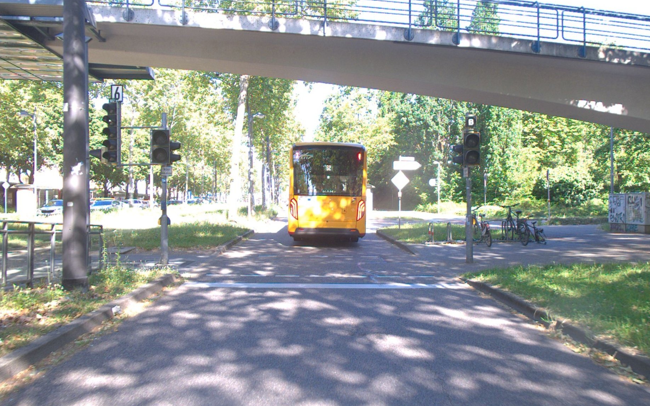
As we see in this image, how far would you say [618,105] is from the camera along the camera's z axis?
16015 mm

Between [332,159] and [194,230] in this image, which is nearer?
[332,159]

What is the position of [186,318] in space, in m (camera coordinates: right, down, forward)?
(-1.80, 1.43, 7.46)

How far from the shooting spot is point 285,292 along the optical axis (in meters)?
9.60

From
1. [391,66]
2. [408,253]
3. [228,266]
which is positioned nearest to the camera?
[228,266]

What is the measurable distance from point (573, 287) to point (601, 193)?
43.7m

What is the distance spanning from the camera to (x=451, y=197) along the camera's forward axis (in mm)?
55437

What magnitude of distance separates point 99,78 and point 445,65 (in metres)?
11.0

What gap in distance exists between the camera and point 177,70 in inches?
633

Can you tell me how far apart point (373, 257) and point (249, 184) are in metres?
18.8

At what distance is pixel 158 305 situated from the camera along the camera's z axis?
27.3 feet

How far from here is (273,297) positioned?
912 centimetres

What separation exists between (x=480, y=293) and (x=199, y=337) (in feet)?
17.1

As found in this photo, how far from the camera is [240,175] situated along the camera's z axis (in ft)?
89.8

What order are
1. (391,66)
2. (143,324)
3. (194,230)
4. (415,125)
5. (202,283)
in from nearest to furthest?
(143,324) < (202,283) < (391,66) < (194,230) < (415,125)

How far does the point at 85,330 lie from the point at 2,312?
45.6 inches

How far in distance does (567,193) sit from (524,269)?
1538 inches

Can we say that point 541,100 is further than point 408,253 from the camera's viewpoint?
No

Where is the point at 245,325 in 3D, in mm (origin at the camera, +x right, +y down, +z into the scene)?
(-974, 1445, 7070)

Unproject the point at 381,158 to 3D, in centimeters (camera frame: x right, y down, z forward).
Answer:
(655, -495, 6610)

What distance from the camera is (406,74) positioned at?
604 inches

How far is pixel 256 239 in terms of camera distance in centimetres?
2232

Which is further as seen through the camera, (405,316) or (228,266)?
(228,266)
